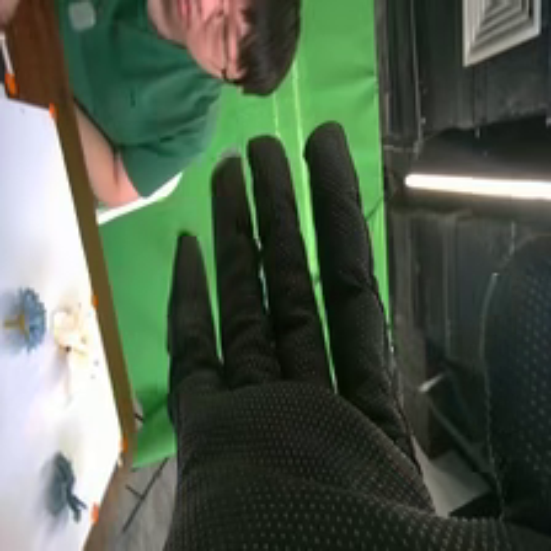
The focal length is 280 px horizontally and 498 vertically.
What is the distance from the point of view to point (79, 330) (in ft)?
1.107

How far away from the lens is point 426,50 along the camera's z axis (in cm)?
211.5

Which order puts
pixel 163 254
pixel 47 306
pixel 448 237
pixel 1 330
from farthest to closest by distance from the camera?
pixel 448 237 → pixel 163 254 → pixel 47 306 → pixel 1 330

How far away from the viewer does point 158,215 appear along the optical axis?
129.6 centimetres

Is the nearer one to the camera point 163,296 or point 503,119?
point 163,296

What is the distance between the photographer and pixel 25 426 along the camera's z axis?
26.2cm

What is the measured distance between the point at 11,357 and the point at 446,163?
2.411m

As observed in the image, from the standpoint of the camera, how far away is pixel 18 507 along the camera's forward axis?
0.247 metres

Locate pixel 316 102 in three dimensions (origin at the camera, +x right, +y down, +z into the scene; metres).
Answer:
(0.185, -0.469, 1.349)

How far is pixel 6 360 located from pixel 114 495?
0.623 ft

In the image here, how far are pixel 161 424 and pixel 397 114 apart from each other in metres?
2.340

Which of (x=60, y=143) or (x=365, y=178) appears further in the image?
(x=365, y=178)

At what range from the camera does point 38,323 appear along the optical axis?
0.876 ft

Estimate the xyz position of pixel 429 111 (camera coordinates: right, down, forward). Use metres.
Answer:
(1.181, -0.712, 2.158)

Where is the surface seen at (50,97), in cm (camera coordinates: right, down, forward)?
(-30.2, -13.2, 36.5)

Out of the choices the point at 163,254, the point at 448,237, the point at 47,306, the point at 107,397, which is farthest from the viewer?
the point at 448,237

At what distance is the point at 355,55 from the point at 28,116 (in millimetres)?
1330

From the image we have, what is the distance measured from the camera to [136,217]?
1289mm

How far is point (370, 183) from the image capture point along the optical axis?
4.669 feet

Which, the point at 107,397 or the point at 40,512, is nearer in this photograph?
the point at 40,512

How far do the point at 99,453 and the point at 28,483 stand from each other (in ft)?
0.364

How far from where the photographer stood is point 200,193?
131.6 centimetres

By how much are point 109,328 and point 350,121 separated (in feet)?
4.038
